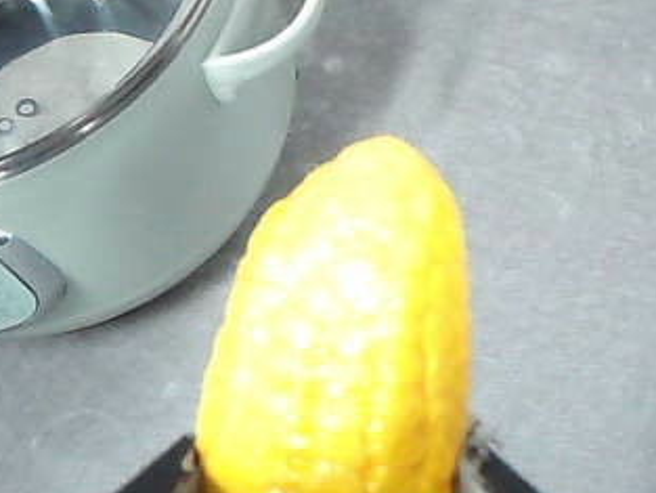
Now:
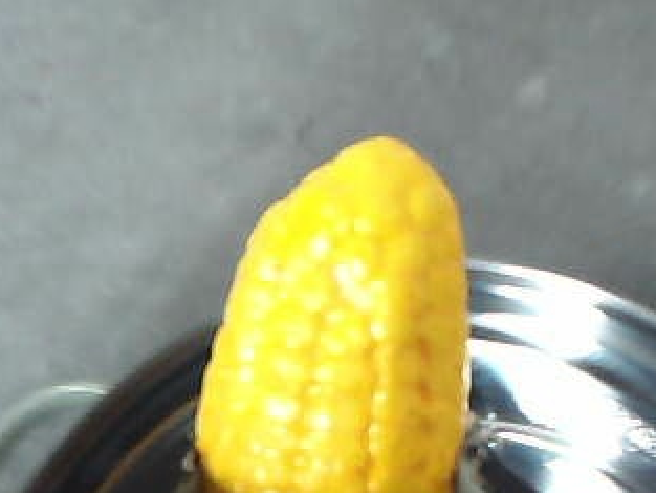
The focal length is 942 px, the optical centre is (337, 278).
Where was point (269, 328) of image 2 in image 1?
moved
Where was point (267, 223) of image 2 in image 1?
moved
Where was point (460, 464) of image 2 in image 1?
on the gripper
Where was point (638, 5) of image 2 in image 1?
out of view
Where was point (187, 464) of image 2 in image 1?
on the gripper
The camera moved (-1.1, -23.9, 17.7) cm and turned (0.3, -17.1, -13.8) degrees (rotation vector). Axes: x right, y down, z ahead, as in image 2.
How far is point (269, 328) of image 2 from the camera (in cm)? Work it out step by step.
Same point in image 1: it moved, so can't triangulate
Depth ~ 11.2 cm
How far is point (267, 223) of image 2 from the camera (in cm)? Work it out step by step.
Same point in image 1: it moved, so can't triangulate
Depth ~ 11.9 cm
